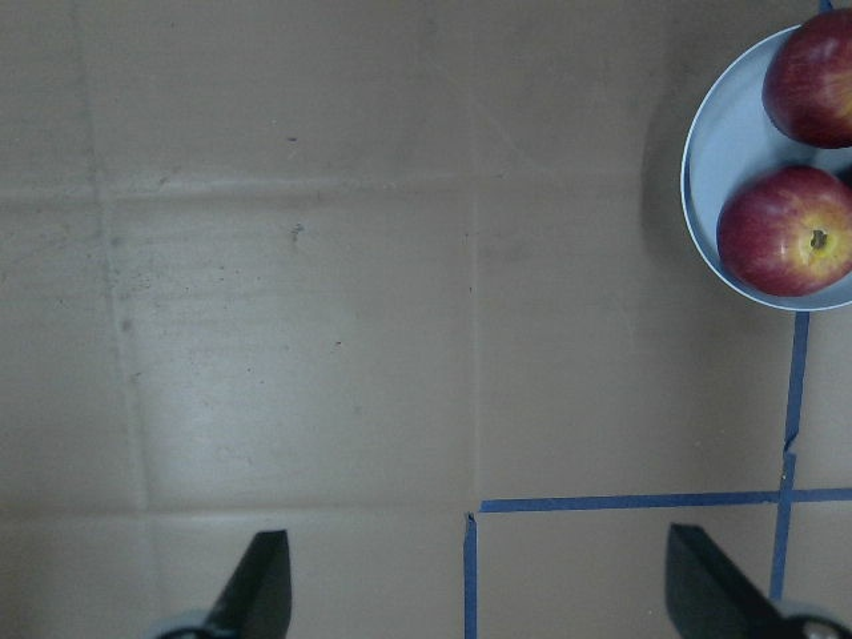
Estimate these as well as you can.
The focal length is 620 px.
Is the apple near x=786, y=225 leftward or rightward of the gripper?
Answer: right
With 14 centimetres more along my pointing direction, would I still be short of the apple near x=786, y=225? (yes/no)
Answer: yes
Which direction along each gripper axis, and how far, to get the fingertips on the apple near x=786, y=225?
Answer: 19.4 centimetres right, 9.4 centimetres up, 20.4 centimetres forward
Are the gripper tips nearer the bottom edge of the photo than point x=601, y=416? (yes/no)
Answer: yes
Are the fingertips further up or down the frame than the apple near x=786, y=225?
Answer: down
